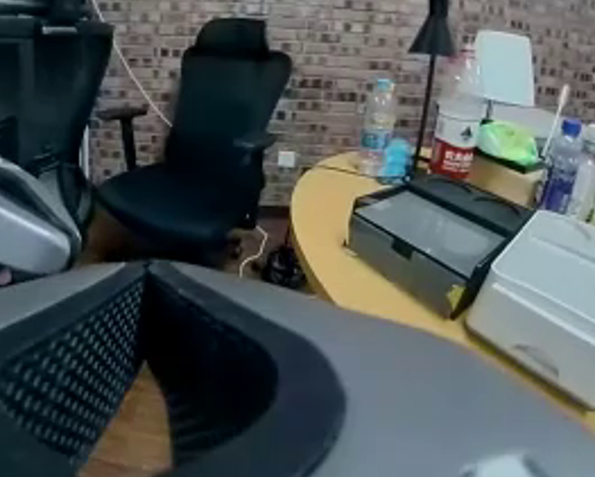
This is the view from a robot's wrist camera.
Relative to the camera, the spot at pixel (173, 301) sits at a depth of 0.10 m.
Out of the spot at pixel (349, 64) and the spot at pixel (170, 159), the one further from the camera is the spot at pixel (349, 64).
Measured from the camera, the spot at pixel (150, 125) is 1.62 m away.
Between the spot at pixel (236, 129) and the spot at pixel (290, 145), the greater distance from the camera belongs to the spot at pixel (290, 145).
